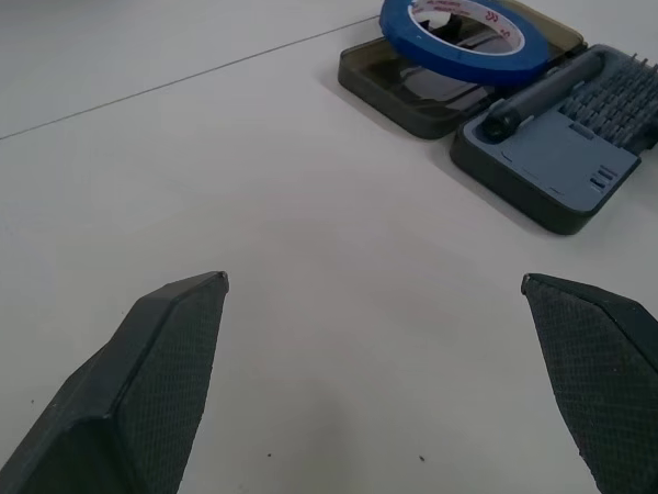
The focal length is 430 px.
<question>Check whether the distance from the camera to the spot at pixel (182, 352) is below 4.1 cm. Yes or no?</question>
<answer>no</answer>
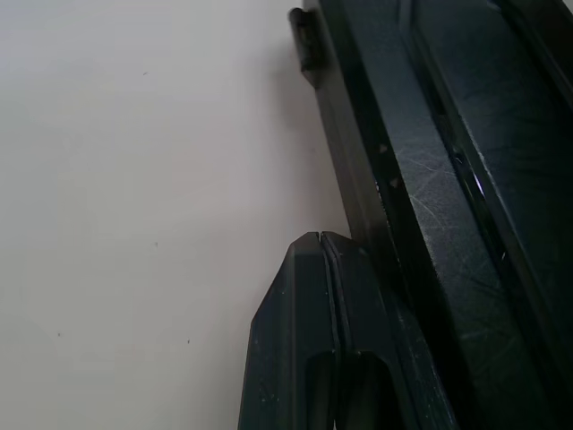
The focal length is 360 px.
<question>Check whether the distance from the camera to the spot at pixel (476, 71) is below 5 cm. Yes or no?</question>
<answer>no</answer>
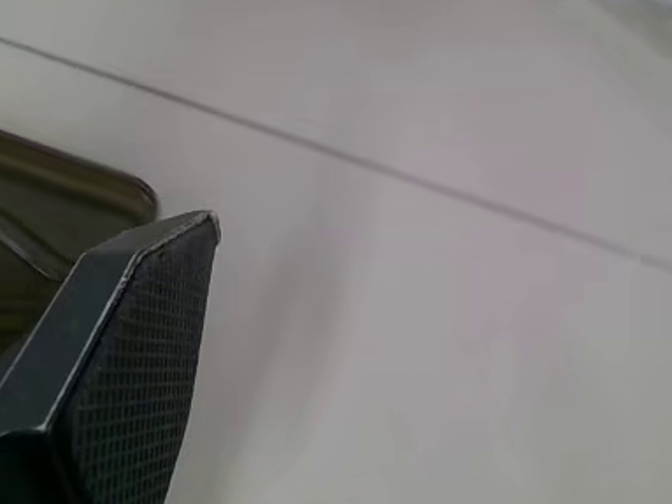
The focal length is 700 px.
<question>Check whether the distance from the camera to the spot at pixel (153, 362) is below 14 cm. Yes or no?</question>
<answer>yes</answer>
